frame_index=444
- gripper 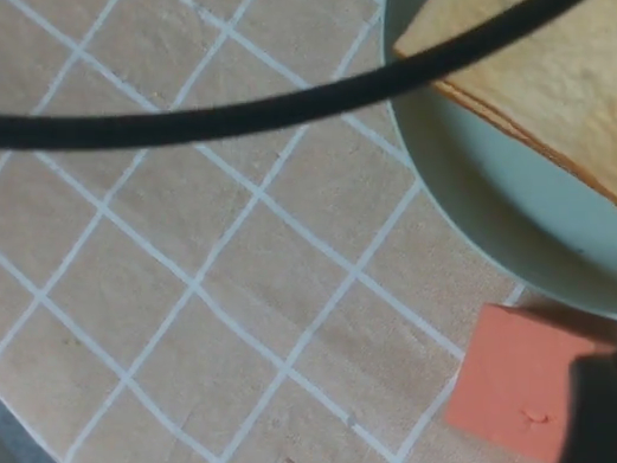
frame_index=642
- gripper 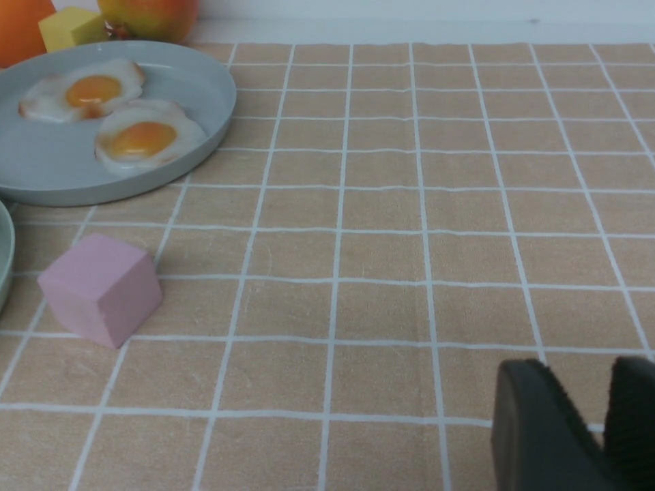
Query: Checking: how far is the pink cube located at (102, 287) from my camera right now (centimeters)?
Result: 26.9 cm or so.
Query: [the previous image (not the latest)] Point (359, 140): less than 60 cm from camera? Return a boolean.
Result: true
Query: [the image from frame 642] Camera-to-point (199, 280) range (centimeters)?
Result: 32.0 cm, roughly.
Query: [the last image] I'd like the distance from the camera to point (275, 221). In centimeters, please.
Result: The depth is 35.4 cm.
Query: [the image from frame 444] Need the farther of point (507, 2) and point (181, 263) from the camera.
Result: I'd go with point (181, 263).
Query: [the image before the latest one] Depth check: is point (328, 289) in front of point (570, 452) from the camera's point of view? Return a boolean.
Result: false
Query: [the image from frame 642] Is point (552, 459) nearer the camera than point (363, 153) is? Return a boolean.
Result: true
